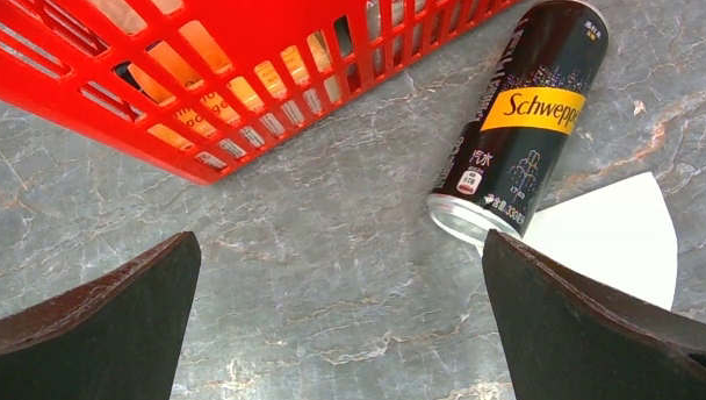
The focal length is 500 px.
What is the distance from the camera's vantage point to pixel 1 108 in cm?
38.4

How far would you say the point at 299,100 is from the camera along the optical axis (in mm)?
291

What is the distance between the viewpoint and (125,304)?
0.328 ft

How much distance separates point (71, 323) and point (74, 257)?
0.295 meters

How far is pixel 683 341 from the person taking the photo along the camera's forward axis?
0.071m

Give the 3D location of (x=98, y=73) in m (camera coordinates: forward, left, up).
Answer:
(0.184, 0.095, 0.047)

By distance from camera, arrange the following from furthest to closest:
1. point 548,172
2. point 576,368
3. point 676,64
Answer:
point 676,64, point 548,172, point 576,368

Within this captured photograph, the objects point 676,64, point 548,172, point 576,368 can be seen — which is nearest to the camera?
point 576,368

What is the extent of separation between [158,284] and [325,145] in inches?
9.15

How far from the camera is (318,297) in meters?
0.312

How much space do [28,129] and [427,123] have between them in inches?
11.85

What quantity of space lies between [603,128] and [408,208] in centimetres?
13.6

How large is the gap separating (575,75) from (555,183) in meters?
0.069

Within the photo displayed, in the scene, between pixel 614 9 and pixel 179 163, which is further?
pixel 614 9

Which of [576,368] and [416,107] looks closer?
[576,368]

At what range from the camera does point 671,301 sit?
0.942 feet

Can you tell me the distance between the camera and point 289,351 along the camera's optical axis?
0.999ft

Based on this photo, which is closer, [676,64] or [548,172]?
[548,172]

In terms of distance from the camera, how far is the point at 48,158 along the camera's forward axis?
36.5 cm

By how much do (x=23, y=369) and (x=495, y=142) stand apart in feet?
0.790

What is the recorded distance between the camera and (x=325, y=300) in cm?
31.1

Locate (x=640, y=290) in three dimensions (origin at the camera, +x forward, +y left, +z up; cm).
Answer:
(29.1, -16.6, -5.2)

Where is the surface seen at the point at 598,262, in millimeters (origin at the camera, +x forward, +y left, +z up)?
(298, -145, -37)
